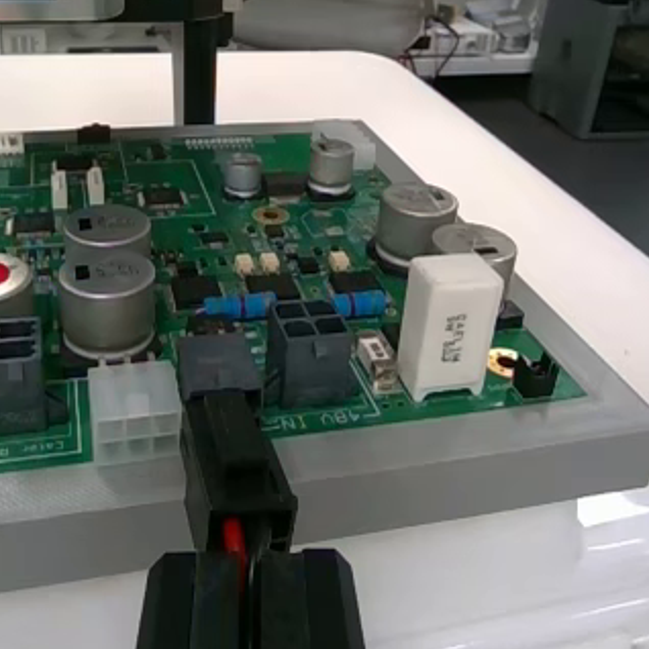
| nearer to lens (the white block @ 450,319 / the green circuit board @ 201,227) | the white block |
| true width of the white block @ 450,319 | 16 mm |
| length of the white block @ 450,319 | 24 mm |
